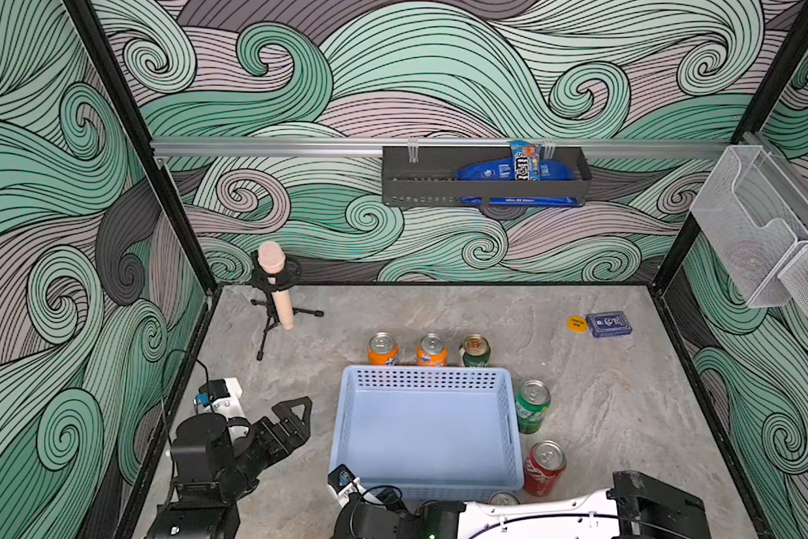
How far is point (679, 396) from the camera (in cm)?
102.4
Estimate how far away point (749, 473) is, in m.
0.954
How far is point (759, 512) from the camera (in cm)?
91.5
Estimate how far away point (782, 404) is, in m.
0.877
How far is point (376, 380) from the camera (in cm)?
100.5
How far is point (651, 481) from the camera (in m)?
0.468
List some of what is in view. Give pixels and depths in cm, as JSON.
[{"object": "green Sprite can", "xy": [532, 402], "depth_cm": 89.0}]
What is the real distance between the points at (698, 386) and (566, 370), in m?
0.317
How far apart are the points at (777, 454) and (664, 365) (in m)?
0.268
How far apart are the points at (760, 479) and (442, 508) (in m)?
0.738
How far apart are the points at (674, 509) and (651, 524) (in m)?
0.041
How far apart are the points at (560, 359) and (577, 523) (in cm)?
65.4
